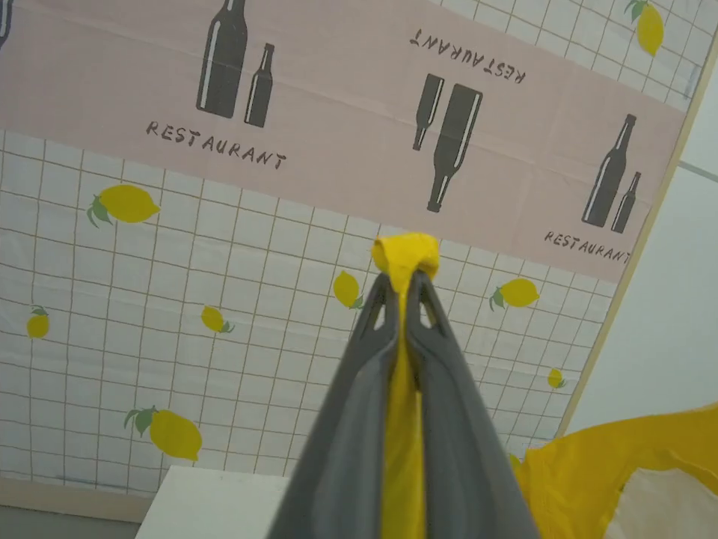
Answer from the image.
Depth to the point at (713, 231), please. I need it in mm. 789mm
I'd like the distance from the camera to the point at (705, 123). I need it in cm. 71.5cm
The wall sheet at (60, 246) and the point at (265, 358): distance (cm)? 31.0cm
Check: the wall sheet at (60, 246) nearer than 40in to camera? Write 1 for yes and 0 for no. 1
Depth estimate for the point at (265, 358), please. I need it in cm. 57.5cm
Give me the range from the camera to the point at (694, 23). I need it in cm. 48.7cm
